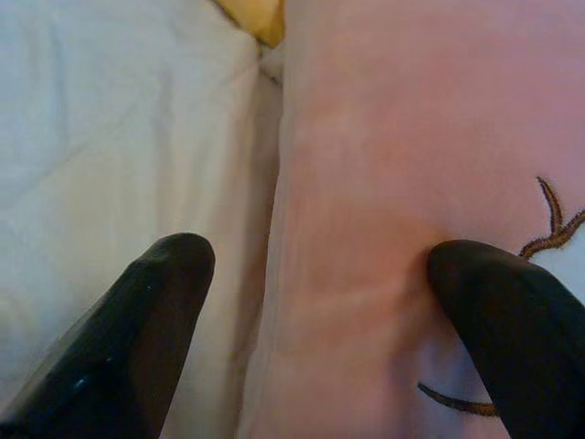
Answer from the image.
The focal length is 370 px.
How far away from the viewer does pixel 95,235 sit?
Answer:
Pixel 95,235 has a depth from the camera of 6.2in.
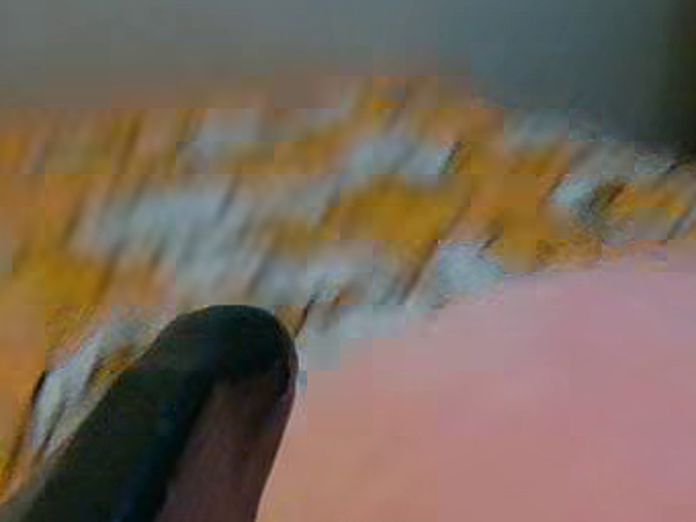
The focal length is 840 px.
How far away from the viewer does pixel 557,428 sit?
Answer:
Pixel 557,428 has a depth from the camera of 10.7in.
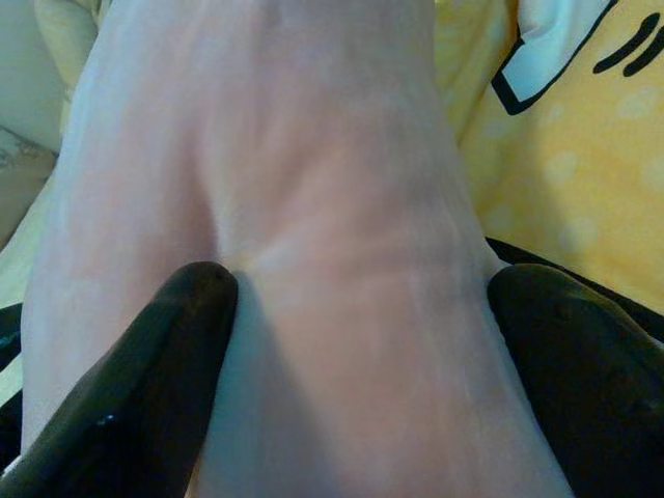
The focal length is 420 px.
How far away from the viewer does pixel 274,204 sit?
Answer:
Pixel 274,204 has a depth from the camera of 4.0in.
